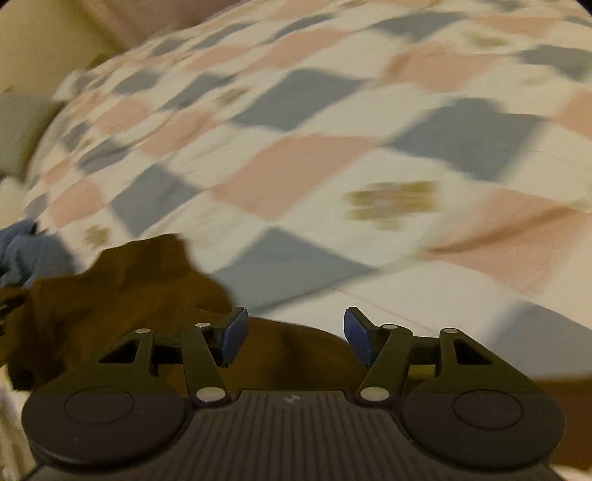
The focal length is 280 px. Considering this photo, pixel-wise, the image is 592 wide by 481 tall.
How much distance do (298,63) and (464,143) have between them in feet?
0.935

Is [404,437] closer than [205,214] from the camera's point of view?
Yes

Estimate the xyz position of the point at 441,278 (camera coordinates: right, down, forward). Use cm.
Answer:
(12.0, 2.2, 20.3)

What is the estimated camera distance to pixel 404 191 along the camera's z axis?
23.8 cm

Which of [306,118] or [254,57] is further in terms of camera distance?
[254,57]

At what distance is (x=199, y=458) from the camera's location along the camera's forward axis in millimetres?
36

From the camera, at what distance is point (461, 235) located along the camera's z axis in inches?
8.24

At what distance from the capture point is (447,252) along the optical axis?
0.210 meters

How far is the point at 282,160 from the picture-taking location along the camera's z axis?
0.314 metres

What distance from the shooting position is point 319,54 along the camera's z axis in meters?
0.349

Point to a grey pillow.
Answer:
(18, 129)

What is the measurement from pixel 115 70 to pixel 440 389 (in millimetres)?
1073

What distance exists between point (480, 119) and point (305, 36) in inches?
13.32

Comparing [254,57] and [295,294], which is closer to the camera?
[295,294]

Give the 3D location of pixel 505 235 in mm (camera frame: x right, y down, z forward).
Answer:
(186, -14, 192)

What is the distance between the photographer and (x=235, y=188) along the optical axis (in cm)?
33.4

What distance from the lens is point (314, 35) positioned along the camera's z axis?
0.373 metres

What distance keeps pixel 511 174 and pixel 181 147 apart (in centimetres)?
45.7
